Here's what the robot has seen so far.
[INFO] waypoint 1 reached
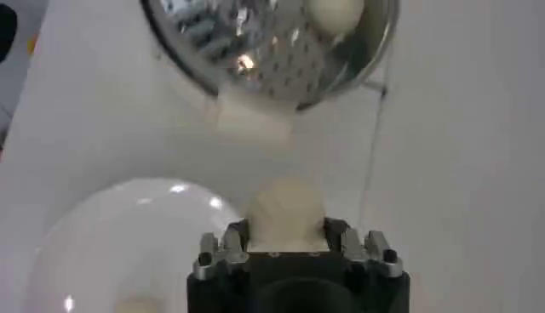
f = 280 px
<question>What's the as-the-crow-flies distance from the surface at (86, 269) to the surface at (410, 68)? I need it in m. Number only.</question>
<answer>0.712</answer>
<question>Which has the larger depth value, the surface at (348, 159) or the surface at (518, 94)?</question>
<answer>surface at (518, 94)</answer>
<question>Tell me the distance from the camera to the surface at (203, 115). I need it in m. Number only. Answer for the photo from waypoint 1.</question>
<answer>0.455</answer>
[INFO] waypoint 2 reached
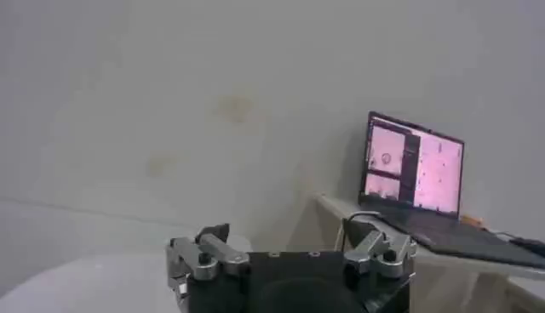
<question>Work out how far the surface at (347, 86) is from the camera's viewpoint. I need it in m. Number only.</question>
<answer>0.782</answer>
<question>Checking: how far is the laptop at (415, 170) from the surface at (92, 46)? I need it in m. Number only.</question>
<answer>0.869</answer>
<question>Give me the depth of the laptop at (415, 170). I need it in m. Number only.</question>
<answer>0.779</answer>
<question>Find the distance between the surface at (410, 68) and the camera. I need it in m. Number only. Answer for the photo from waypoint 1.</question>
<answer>0.616</answer>
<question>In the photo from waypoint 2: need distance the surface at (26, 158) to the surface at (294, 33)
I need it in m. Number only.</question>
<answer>0.699</answer>
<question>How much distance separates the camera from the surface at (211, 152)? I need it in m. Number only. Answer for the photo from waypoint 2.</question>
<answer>0.714</answer>
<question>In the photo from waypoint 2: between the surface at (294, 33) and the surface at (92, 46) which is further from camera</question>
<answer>surface at (294, 33)</answer>
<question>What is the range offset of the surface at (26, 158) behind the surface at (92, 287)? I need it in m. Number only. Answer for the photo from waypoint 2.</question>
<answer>0.220</answer>
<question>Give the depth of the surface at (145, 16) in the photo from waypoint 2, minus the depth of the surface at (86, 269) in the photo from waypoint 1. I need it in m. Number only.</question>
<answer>0.247</answer>
